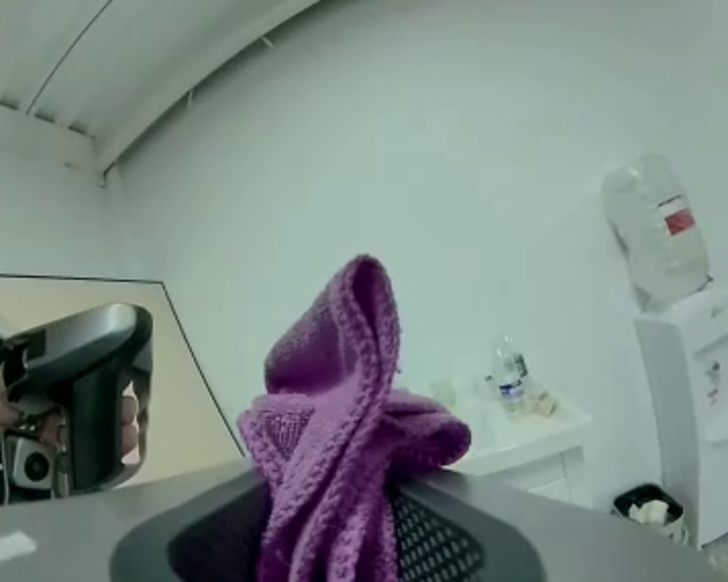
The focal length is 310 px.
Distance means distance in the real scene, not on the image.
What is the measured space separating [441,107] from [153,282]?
5.481ft

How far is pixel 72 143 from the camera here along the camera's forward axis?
4.478 feet

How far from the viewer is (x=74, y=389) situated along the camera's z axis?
0.151m

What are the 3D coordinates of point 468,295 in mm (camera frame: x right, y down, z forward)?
(392, 14, 1135)

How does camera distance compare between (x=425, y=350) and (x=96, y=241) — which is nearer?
(x=425, y=350)

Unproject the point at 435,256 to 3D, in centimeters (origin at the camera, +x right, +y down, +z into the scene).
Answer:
(27.5, -13.4, 117.2)

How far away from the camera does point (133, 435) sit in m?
0.174

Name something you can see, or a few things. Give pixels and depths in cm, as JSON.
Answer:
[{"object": "cabinet", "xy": [527, 440], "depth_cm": 60.2}, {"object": "cloth", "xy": [335, 507], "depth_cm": 7.5}]

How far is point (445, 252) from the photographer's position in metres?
1.162

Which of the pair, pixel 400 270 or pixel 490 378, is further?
pixel 400 270

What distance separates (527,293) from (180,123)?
2.060m

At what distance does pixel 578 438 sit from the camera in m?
0.555

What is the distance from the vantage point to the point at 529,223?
107.8 centimetres

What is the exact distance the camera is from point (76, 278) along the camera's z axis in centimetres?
107.0

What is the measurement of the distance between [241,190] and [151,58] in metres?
0.995

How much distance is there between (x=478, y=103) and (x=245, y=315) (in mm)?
1384

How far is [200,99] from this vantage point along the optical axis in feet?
5.049

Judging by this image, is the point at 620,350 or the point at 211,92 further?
the point at 211,92
